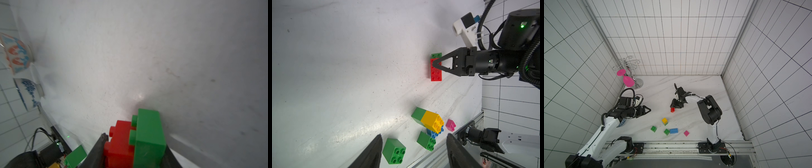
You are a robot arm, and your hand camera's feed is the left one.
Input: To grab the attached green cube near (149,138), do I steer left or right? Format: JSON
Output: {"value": "right"}
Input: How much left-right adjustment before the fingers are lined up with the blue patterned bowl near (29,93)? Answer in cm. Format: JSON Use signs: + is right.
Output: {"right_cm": -35.7}
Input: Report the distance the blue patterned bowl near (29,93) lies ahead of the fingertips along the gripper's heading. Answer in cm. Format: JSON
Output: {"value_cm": 21.4}
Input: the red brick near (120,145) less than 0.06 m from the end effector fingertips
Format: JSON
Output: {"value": true}
